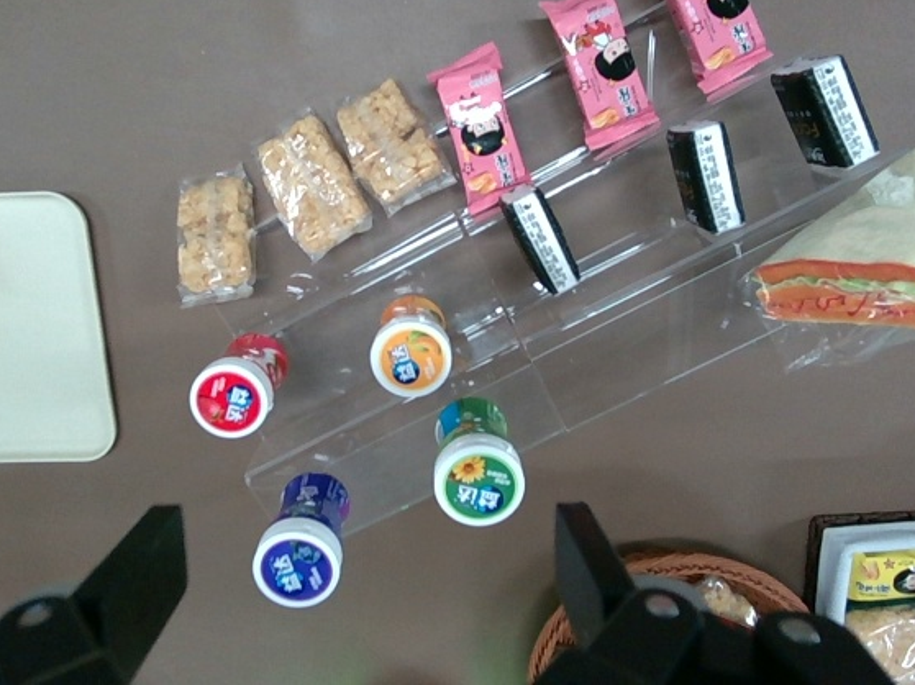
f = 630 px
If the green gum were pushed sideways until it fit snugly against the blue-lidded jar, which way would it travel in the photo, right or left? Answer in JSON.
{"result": "left"}

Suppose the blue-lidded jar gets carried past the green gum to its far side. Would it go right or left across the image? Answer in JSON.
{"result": "right"}

